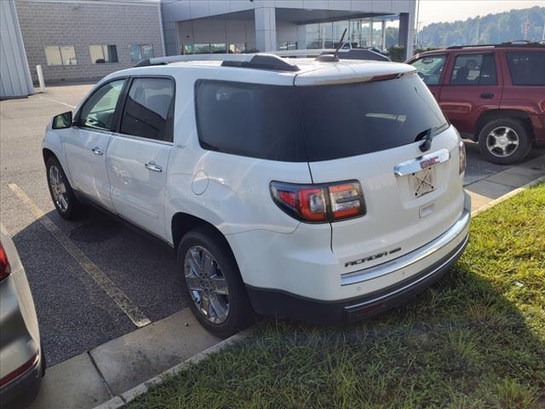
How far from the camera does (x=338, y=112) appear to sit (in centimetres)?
262

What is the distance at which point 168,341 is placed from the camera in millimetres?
3205

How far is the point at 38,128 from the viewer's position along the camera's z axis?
508 inches

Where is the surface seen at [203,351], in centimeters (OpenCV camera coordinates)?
(-45, 96, 297)

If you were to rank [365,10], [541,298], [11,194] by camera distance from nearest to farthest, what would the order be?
[541,298] < [11,194] < [365,10]

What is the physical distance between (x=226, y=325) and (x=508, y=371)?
1753 millimetres

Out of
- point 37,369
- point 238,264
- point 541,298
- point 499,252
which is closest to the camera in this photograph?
point 37,369

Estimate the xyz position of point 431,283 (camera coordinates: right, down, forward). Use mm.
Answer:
(1035, 513, 2980)

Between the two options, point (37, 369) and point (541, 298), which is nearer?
point (37, 369)

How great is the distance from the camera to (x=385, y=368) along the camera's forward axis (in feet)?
8.89

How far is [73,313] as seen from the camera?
11.7ft

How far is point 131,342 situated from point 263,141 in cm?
171

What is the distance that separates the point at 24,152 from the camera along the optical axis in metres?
9.60

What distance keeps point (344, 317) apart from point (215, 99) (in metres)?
1.62

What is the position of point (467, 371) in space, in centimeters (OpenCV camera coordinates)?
(114, 98, 268)

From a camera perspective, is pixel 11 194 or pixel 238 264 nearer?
pixel 238 264

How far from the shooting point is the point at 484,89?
748 cm

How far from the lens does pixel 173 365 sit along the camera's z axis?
2963mm

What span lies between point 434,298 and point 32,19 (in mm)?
35637

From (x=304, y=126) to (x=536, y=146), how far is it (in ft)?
22.0

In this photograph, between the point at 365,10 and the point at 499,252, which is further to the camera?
the point at 365,10

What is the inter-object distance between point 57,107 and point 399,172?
18.0 m

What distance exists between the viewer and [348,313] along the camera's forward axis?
2.57 m
